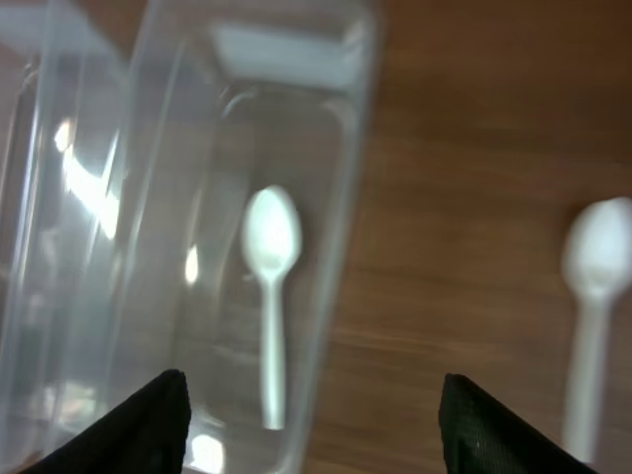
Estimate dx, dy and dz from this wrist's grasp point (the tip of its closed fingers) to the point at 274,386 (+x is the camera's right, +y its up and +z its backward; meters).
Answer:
(-0.028, -0.070, -0.205)

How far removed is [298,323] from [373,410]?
77mm

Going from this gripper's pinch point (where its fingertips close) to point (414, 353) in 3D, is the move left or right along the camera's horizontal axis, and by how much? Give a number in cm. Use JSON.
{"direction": "right", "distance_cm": 6.7}

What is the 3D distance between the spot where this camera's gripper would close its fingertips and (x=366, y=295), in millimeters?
205

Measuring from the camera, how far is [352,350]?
0.968 feet

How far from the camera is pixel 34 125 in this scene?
13.75 inches

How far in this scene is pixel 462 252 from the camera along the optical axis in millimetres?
290

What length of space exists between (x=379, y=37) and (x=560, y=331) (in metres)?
0.24

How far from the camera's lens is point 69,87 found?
0.35 metres

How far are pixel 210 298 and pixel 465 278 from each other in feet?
0.59

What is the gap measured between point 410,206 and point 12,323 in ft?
1.06

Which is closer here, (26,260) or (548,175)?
(548,175)

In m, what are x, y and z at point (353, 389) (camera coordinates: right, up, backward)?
(0.026, -0.104, -0.293)

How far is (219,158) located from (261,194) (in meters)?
0.05

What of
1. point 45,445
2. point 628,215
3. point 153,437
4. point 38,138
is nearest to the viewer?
point 153,437

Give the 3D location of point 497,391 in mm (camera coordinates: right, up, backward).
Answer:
(119, -101, -279)

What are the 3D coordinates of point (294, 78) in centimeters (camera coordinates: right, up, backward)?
(-1.6, 11.6, -31.0)

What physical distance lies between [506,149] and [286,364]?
213 mm

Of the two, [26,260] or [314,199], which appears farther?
[26,260]

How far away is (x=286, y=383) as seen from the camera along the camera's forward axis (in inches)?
11.80

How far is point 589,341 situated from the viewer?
273 mm

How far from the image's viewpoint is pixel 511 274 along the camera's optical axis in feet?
0.93

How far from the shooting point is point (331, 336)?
11.74 inches

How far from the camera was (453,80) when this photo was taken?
301 millimetres

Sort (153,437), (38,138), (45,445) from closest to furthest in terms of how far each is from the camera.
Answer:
(153,437)
(45,445)
(38,138)

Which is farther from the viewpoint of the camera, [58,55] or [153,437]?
[58,55]

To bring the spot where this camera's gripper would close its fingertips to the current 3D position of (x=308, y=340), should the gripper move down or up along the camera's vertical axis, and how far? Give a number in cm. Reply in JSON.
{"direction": "down", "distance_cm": 3.8}
